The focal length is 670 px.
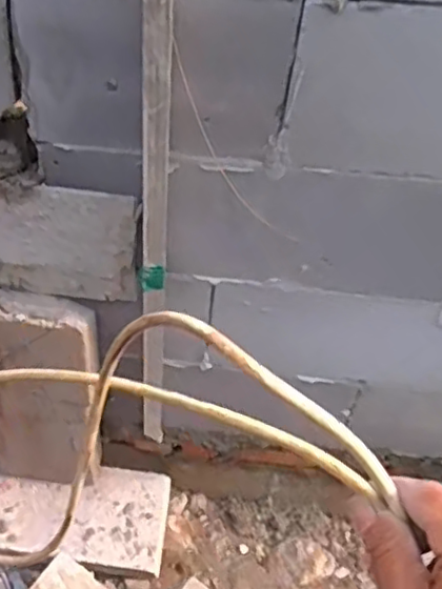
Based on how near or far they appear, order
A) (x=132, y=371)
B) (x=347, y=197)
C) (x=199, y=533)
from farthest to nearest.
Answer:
(x=199, y=533)
(x=132, y=371)
(x=347, y=197)

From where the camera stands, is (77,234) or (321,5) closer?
(321,5)

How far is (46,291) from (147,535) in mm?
535

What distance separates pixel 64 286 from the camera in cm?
101.4

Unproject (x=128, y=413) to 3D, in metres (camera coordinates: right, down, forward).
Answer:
(-0.170, 0.220, 1.207)

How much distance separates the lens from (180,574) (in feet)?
4.287

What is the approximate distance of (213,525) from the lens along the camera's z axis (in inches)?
53.47

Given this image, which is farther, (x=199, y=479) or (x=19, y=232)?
(x=199, y=479)

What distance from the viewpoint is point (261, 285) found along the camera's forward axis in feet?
3.337

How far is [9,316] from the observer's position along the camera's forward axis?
0.993 m

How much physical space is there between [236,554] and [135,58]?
976mm

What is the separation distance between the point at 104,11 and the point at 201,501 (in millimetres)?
976

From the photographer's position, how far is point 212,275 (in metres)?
1.000

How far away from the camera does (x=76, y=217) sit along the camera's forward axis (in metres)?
0.924

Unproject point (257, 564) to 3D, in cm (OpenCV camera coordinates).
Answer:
(7.3, 54.4, 132.3)

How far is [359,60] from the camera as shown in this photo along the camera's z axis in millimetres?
783

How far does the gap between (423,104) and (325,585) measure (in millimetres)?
910

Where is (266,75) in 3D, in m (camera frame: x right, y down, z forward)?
(0.049, -0.248, 0.798)

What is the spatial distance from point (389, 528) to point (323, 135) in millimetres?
618

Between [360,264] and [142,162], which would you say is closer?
[142,162]

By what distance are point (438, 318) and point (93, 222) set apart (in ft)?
1.719

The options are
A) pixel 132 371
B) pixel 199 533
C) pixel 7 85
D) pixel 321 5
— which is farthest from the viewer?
pixel 199 533

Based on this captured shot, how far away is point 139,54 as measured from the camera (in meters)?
0.770
